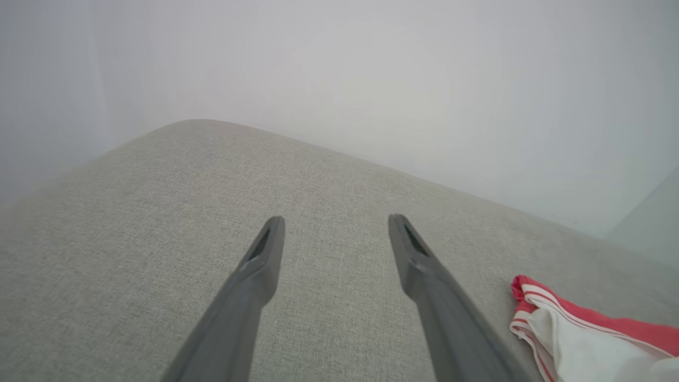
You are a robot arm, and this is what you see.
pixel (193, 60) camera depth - 53.8 cm
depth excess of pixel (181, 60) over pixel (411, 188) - 15.4 cm
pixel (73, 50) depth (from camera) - 54.5 cm
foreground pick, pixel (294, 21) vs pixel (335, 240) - pixel (335, 240)
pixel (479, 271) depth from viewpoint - 26.3 cm
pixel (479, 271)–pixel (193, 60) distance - 62.6 cm
